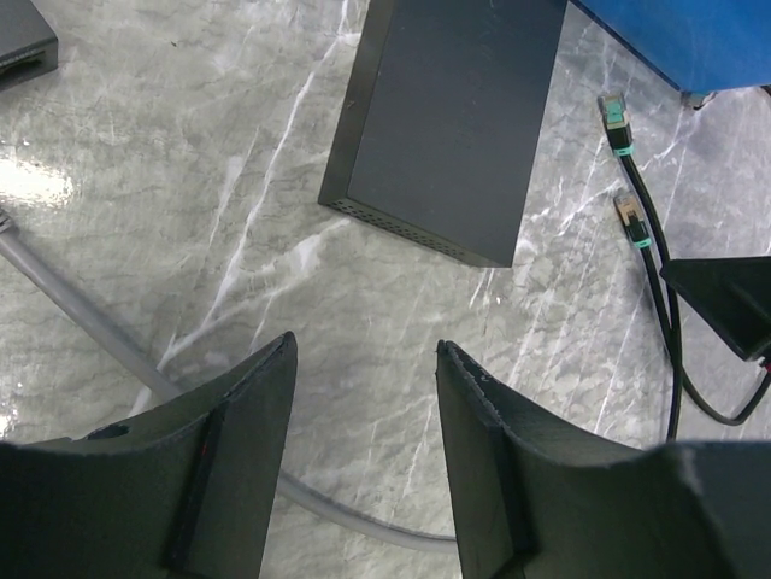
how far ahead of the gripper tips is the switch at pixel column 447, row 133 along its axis Still 104 mm.
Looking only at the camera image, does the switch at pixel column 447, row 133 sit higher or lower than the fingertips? The switch at pixel column 447, row 133 is higher in the camera image.
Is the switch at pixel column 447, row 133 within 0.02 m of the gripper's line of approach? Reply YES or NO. NO
